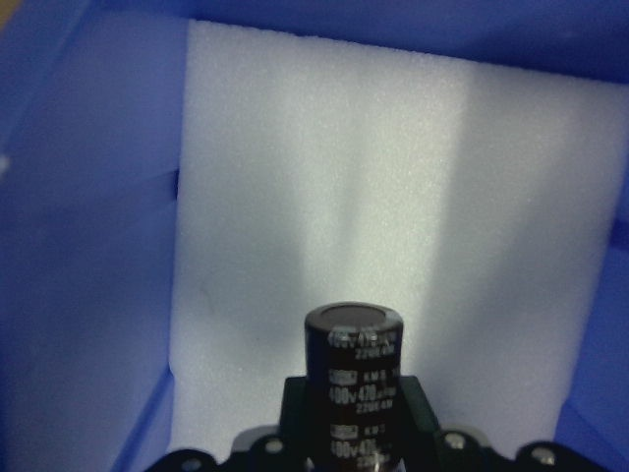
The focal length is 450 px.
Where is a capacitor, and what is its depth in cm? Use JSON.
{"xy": [352, 338], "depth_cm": 13.2}
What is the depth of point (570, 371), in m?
0.218
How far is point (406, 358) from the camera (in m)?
0.210
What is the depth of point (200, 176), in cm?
18.7
